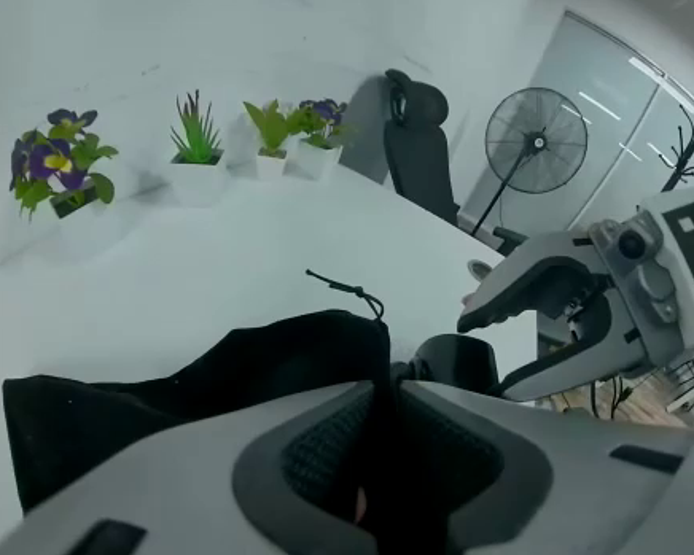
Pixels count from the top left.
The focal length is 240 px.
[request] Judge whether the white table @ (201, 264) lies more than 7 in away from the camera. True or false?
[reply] true
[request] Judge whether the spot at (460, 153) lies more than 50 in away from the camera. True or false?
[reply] true
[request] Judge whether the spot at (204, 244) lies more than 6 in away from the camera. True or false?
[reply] true
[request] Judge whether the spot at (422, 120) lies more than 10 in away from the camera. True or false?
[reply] true
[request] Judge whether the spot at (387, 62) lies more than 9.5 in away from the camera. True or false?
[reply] true
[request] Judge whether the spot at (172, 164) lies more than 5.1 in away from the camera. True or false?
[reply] true
